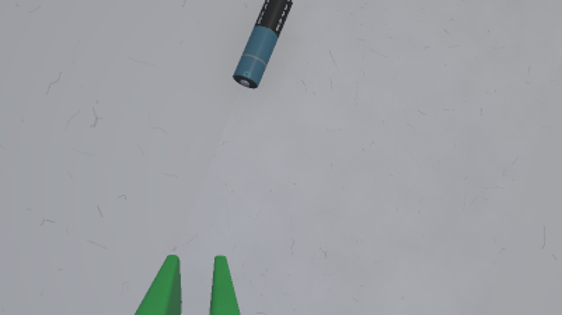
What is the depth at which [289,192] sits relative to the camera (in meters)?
0.339

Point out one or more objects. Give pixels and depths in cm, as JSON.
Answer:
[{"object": "battery", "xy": [262, 39], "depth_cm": 34.0}]

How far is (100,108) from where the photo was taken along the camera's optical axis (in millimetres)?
337

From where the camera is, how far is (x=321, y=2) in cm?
37.0

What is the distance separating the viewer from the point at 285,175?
0.341 m

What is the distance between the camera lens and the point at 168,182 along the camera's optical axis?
1.089 feet

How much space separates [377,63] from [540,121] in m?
0.122

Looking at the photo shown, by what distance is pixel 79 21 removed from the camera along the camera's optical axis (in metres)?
0.347

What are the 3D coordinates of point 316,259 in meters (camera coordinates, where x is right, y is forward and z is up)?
(0.023, 0.332, -0.068)

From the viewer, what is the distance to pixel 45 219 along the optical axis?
31.8 centimetres

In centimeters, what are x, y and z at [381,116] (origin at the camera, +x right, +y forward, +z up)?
(6.9, 35.8, 2.8)

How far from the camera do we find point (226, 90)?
35.0 cm
